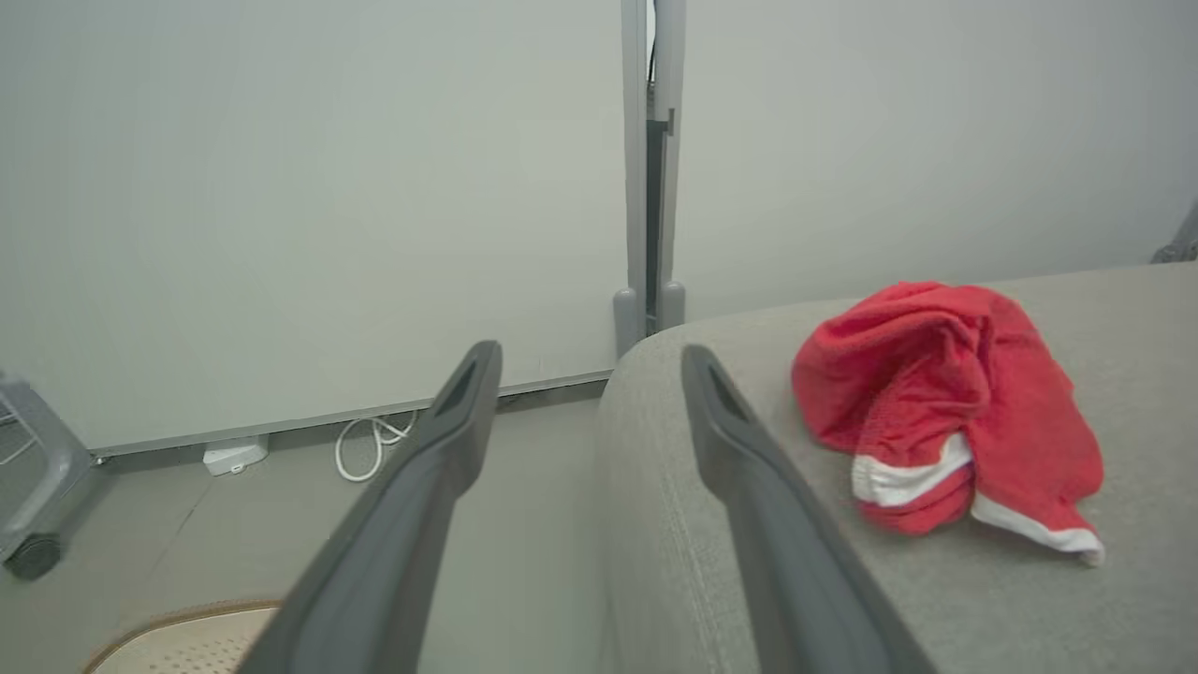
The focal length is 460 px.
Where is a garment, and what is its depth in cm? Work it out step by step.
Pixel: (933, 387)
Edge pixels: (937, 525), (976, 288)
Size in pixels = √((976 - 937)² + (525 - 288)²) = 240 px
Physical size ≈ 11.7 cm
Depth = focal length · physical size / size in pixels = 460 · 11.7 / 240 = 22.4 cm
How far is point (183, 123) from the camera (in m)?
0.508
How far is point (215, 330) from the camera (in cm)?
65.2
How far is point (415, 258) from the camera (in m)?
0.647
